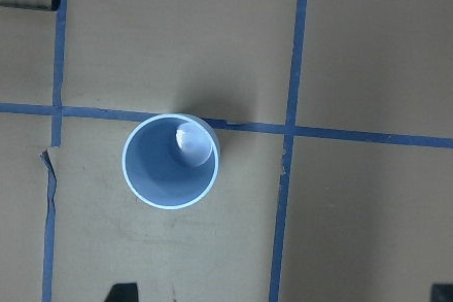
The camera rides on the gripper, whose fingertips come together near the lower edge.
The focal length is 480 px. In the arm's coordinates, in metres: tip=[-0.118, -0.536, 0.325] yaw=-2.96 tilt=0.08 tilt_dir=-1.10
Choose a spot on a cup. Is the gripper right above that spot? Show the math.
Cup: at (171, 155)
Where the gripper would land: (266, 168)
Error right in the image ≈ -0.097 m
Error up in the image ≈ 0.016 m
Image right, in the arm's axes = (cos(yaw), sin(yaw)) = (cos(-2.96), sin(-2.96)) = (-0.984, -0.181)
Image up, in the arm's axes = (-sin(yaw), cos(yaw)) = (0.181, -0.984)
Move = error right × image right + error up × image up = -0.097 × (-0.984, -0.181) + 0.016 × (0.181, -0.984) = (0.098, 0.002) m
Goal = tip + move = (-0.118, -0.536) + (0.098, 0.002) = (-0.020, -0.534) m
Length of the move = √(0.098² + 0.002²) = 0.098 m
Lined up (within 0.02 m)? 0.098 ≥ 0.02, so no
